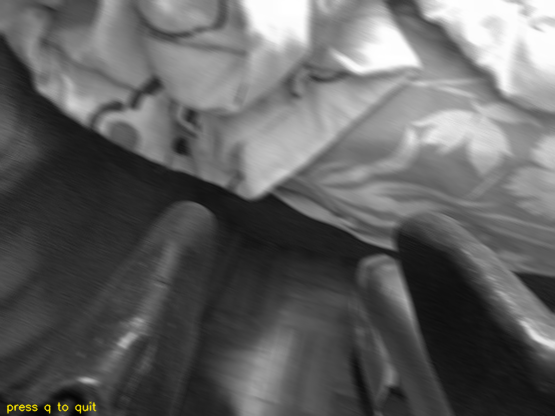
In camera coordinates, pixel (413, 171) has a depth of 309 mm.
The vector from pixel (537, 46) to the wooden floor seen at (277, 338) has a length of 541 mm.
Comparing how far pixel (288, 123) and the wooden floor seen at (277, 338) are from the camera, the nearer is pixel (288, 123).
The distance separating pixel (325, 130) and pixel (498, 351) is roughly 244 mm.
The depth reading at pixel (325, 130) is 287 mm.
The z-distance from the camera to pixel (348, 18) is 257 mm.
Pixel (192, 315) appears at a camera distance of 79 mm.
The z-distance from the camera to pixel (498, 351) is 60 mm.
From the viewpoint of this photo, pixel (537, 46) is 241 mm away.
